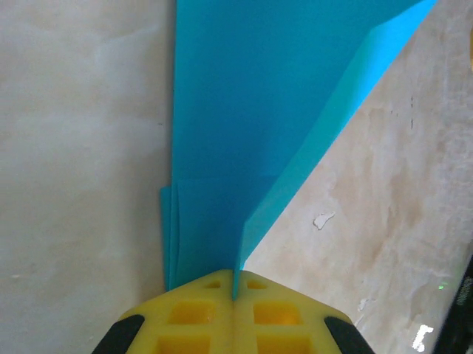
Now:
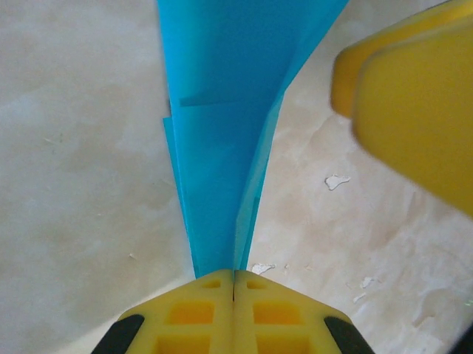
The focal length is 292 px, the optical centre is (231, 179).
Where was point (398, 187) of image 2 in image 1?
[376, 207]
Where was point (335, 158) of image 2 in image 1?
[319, 198]
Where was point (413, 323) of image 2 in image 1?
[405, 326]
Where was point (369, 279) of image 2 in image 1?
[365, 300]
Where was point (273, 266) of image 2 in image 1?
hidden
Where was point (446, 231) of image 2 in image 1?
[419, 233]
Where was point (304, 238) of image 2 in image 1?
[302, 284]
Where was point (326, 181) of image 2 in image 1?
[314, 222]
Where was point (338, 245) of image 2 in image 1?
[333, 279]
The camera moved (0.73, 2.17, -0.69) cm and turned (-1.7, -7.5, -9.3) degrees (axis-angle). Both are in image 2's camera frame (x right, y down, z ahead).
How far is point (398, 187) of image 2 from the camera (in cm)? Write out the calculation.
In image 1: (376, 207)
Lens distortion: small
With the camera's turn undone = (376, 207) rotated by (1.7, 7.5, 9.3) degrees = (420, 228)
Shift in y = 228 − 187 = 41 px
Pixels from centre = 228 − 179 = 49 px
Depth = (focal length × move down − pixels from centre × move ahead) ÷ shift = (292 × 2.17 − 49 × (-0.69)) ÷ 41 = (633.64 − (-33.81)) ÷ 41 = 667.45 ÷ 41 = 16.3 cm
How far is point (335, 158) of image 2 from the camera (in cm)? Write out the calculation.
In image 1: (319, 198)
Lens distortion: small
With the camera's turn undone = (319, 198) rotated by (1.7, 7.5, 9.3) degrees = (358, 208)
Shift in y = 208 − 158 = 50 px
Pixels from centre = 208 − 179 = 29 px
Depth = (focal length × move down − pixels from centre × move ahead) ÷ shift = (292 × 2.17 − 29 × (-0.69)) ÷ 50 = (633.64 − (-20.01)) ÷ 50 = 653.65 ÷ 50 = 13.1 cm
